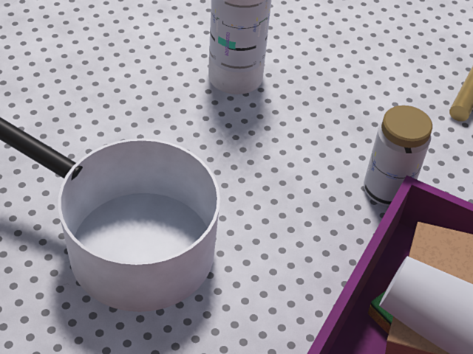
Prompt: Camera distance of the jar near (397, 152)? Roughly is fine.
Response: Its depth is about 927 mm.

Prompt: How far away from the viewer does the pot near (133, 218) sit? Roughly is fine.
Response: Looks like 968 mm.

Prompt: How much greater is the camera distance to the spot at pixel (42, 24) than to the spot at pixel (381, 206)? Roughly is fine.
Response: By about 181 mm.

